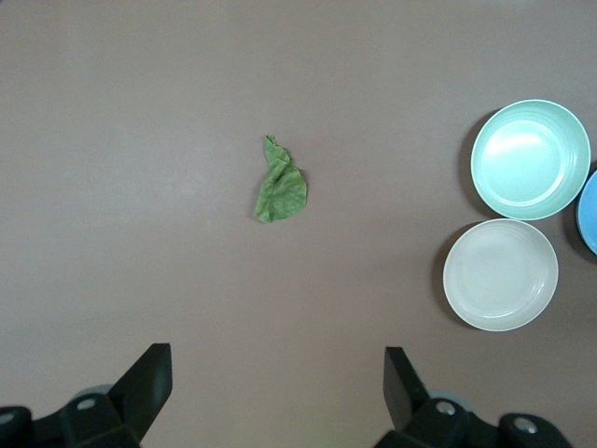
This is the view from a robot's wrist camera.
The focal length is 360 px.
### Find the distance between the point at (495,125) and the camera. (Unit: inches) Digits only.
23.7

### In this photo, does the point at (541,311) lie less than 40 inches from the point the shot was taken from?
yes

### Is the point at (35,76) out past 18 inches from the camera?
yes

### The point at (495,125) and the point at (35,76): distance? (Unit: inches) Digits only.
30.8

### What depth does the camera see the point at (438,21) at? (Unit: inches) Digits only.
23.5

